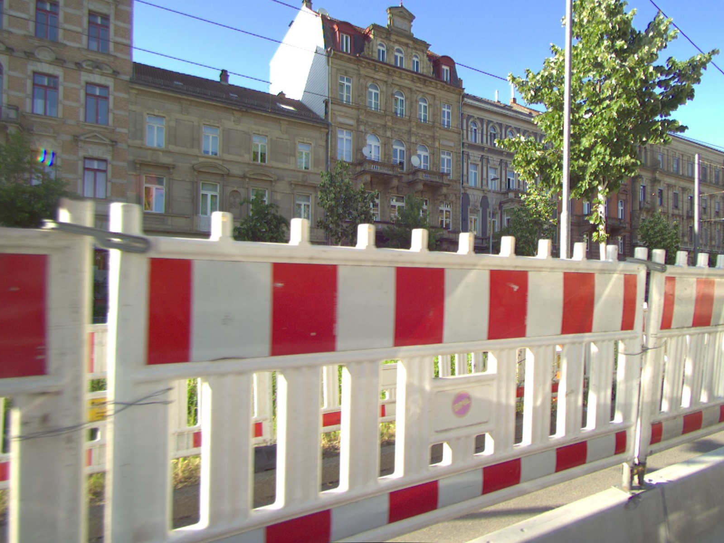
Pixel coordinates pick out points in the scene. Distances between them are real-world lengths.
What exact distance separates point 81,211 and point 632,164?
21.1m

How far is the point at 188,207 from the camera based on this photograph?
27.1 metres

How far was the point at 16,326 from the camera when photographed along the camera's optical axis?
1014 centimetres

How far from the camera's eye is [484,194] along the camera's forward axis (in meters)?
38.1

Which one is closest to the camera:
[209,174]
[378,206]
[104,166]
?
[104,166]

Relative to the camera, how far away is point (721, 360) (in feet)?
23.1

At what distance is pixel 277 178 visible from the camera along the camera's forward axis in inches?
1166

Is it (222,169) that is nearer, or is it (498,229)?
(222,169)

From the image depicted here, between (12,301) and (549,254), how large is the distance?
3268 centimetres

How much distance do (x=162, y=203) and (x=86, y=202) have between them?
584 centimetres

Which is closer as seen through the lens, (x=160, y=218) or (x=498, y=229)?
(x=160, y=218)

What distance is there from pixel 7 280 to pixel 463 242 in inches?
1161

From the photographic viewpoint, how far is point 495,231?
34184mm

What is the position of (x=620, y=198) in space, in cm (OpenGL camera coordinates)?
(2838, 766, -4759)

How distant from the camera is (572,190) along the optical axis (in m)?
7.00

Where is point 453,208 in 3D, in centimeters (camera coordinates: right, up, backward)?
(760, 497, -3654)

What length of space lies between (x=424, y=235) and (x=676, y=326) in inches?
1015

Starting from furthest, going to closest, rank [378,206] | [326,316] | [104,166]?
[378,206] > [104,166] > [326,316]

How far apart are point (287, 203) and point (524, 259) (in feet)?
58.5

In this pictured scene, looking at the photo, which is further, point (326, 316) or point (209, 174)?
point (209, 174)

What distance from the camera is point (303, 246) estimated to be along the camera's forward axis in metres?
30.3

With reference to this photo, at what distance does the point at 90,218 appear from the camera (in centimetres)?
2459

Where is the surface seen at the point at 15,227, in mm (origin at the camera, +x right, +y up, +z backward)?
(-13618, 1650, -18269)
